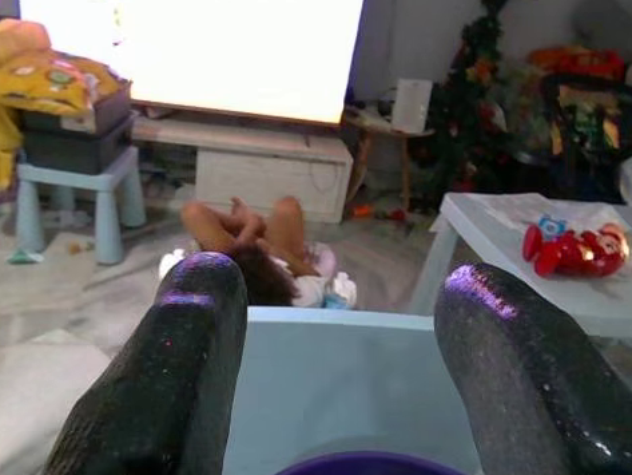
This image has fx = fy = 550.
Query: Estimate the distance that separates the surface at <493, 470> and the surface at <446, 336>. Give it in cm. Roughly is fine.
Result: 3 centimetres
Query: Which lies at a shorter distance from the camera: the surface at <556, 224> or the surface at <485, 341>?
A: the surface at <485, 341>
B: the surface at <556, 224>
Result: A
Query: So which is further, the surface at <493, 470> or the surface at <446, 336>?
A: the surface at <446, 336>
B: the surface at <493, 470>
Result: A
Query: Range to the surface at <492, 288>?
A: 17 centimetres
B: 9 centimetres
C: 5 centimetres
Result: B
Query: how far is the surface at <492, 288> from the surface at <580, 226> in real life
A: 63 centimetres
B: 476 centimetres
C: 243 centimetres
D: 124 centimetres
Result: D
Query: How distant is the surface at <491, 369> from the surface at <556, 224>?
A: 170 centimetres
B: 47 centimetres
C: 111 centimetres
D: 72 centimetres
Result: C
Query: please estimate depth for the surface at <491, 369>
A: 19 centimetres
B: 5 centimetres
C: 8 centimetres
D: 12 centimetres
Result: C
